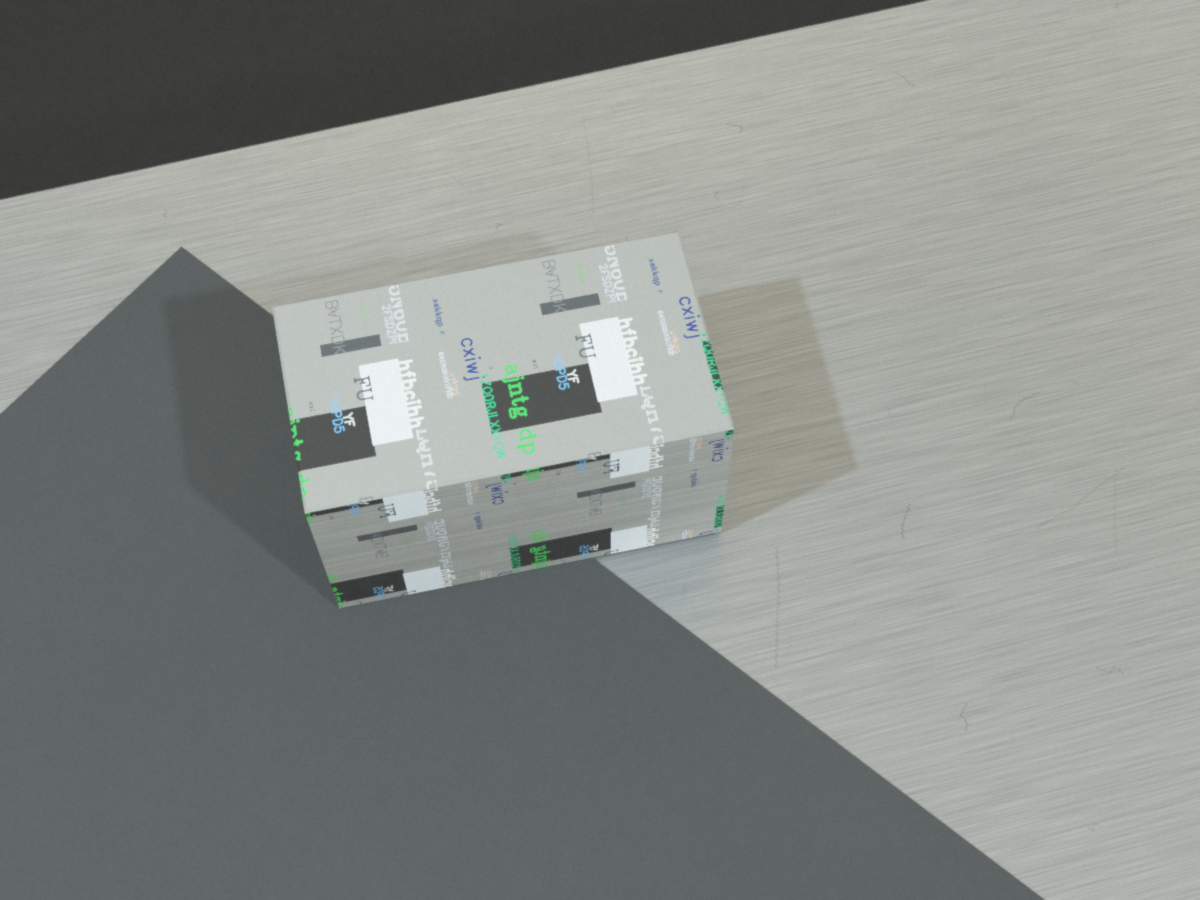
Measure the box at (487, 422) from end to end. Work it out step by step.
Real size ≈ 12.3 cm
Edges: (296, 459), (720, 379)
Apparent size = √((720 - 296)² + (459 - 379)²) = 431 px
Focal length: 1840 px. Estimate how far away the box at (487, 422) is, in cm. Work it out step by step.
Distance = focal length · real size / apparent size = 1840 · 12.3 / 431 = 52.5 cm
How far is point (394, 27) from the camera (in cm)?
174.1
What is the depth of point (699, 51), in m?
0.677
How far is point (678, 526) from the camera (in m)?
0.578
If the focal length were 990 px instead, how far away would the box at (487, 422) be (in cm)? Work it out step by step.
Distance = focal length · real size / apparent size = 990 · 12.3 / 431 = 28.3 cm
